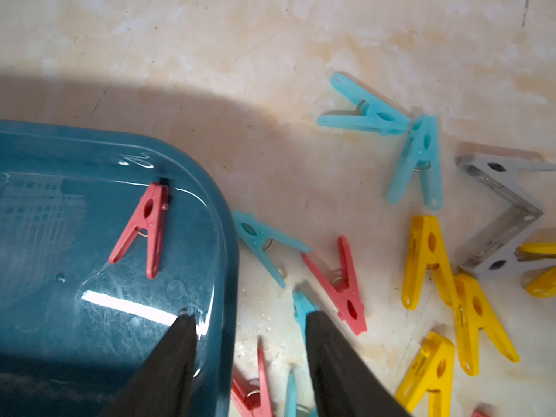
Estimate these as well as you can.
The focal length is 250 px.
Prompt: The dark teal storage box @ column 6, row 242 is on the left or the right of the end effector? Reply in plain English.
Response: Left, as far as I can tell.

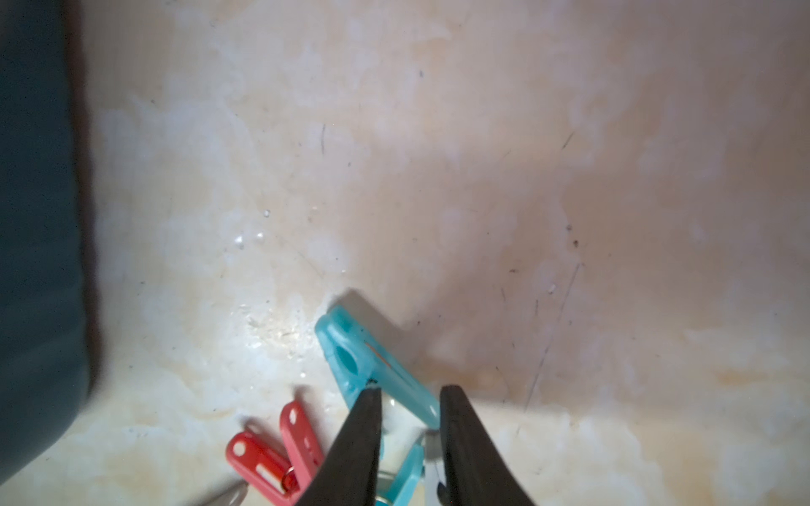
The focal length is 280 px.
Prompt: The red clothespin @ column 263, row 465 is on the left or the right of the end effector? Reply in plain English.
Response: Left, as far as I can tell.

